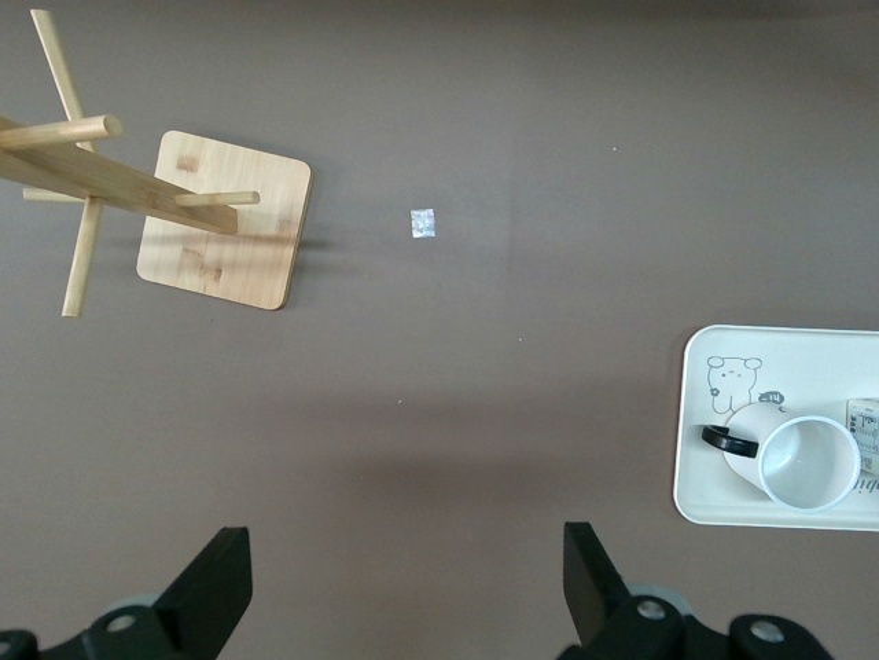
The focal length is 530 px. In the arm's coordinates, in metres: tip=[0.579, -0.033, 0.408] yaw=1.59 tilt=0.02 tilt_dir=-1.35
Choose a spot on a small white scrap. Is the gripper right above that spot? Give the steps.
Small white scrap: at (422, 216)
Spot straight below the gripper: (442, 358)
Offset right in the image ≈ -0.020 m
Offset up in the image ≈ 0.151 m
Image right, in the arm's axes = (cos(yaw), sin(yaw)) = (cos(1.59), sin(1.59)) = (-0.019, 1.000)
Image up, in the arm's axes = (-sin(yaw), cos(yaw)) = (-1.000, -0.019)
Move = offset right × image right + offset up × image up = -0.020 × (-0.019, 1.000) + 0.151 × (-1.000, -0.019) = (-0.151, -0.023) m
Goal = tip + move = (0.579, -0.033) + (-0.151, -0.023) = (0.428, -0.056) m
Distance to move = √((-0.151)² + (-0.023)²) = 0.153 m
Lined up (within 0.02 m)? 0.153 ≥ 0.02, so no
